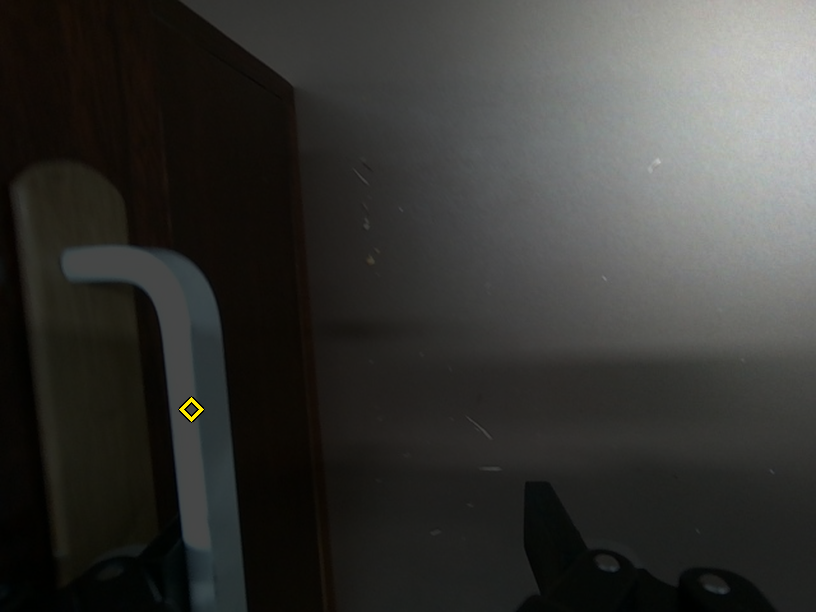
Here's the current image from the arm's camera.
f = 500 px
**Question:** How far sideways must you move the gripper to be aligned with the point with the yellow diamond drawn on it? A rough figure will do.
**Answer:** 41 millimeters left

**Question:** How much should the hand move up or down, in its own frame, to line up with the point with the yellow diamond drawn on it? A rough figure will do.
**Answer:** 44 millimeters up

